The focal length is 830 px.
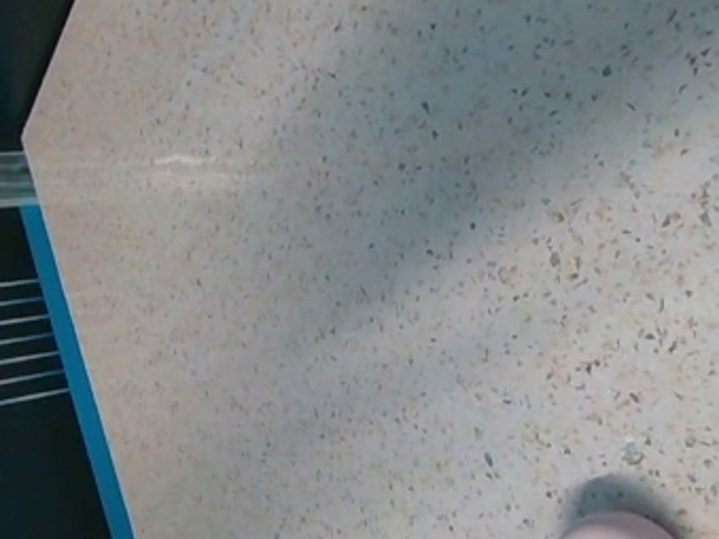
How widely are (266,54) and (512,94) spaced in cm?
15.8

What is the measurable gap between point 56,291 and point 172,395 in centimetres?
25.1

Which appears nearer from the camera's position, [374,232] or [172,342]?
[374,232]

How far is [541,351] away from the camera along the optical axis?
30.9 centimetres

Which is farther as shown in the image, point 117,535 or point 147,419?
point 117,535

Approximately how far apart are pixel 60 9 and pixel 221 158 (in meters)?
0.241

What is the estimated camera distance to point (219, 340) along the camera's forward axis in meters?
0.487

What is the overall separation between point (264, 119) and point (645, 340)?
0.229m

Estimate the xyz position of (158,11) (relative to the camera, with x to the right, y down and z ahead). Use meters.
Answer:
(-0.122, -0.154, 0.507)

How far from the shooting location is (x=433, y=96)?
340mm

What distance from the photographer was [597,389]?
0.962 ft

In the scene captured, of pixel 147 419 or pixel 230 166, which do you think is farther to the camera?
pixel 147 419

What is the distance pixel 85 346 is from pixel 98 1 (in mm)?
266

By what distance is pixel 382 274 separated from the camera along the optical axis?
0.372m

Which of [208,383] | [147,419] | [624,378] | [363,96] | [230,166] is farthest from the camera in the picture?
[147,419]

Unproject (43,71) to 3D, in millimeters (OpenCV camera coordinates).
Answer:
(-257, -162, 668)

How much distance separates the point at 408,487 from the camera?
0.371m

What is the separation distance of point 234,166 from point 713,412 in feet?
0.916

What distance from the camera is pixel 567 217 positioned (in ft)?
0.977

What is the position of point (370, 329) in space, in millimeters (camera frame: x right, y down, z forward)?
(4, 28, 381)

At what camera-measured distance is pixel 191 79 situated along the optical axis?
48.3cm

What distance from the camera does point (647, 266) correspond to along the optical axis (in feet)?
0.904

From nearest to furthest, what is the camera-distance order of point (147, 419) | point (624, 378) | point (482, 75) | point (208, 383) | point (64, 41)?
point (624, 378) → point (482, 75) → point (208, 383) → point (147, 419) → point (64, 41)
